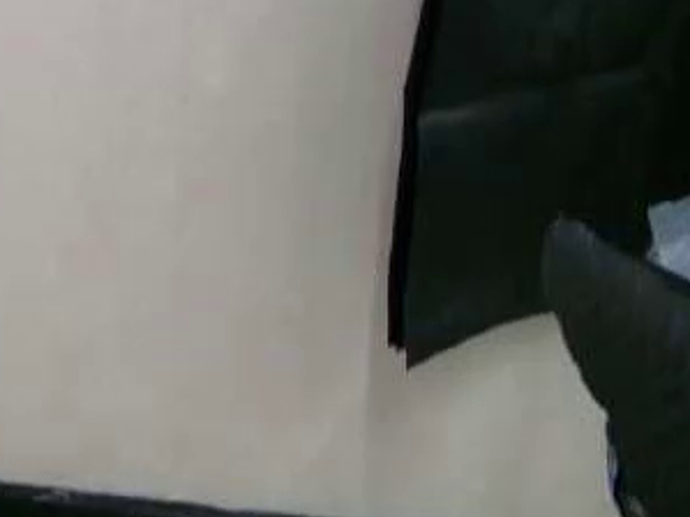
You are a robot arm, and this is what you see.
Looking through the camera, the spot at pixel (x=285, y=423) is about 0.541 metres away.
The depth of the spot at pixel (x=26, y=488) exceeds that of the spot at pixel (x=185, y=121) by 0.099 metres.
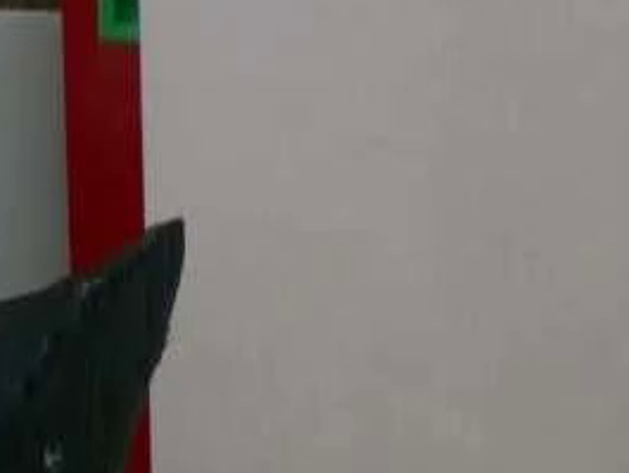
Looking through the camera, the spot at pixel (x=183, y=429) is about 0.506 metres away.
